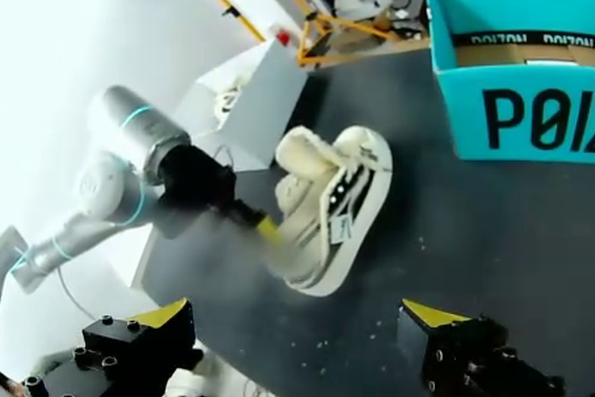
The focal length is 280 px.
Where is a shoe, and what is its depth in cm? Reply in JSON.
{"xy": [331, 192], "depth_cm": 32.6}
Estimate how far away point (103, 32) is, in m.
1.117
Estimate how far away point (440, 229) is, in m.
0.314
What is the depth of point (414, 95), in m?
0.429
